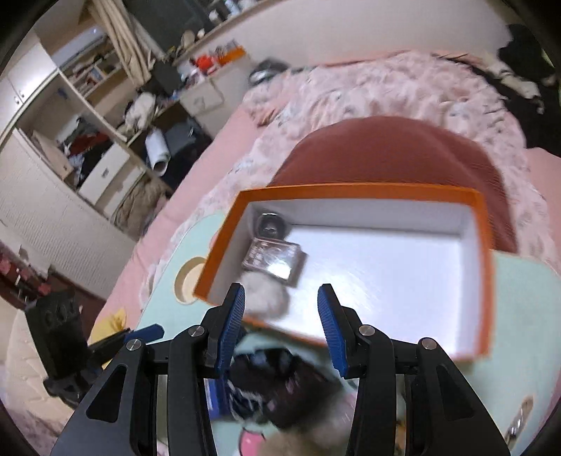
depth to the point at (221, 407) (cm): 14.0
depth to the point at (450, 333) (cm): 12.4
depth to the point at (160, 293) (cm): 31.4
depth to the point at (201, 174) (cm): 83.1
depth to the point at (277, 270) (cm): 20.9
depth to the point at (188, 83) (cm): 120.7
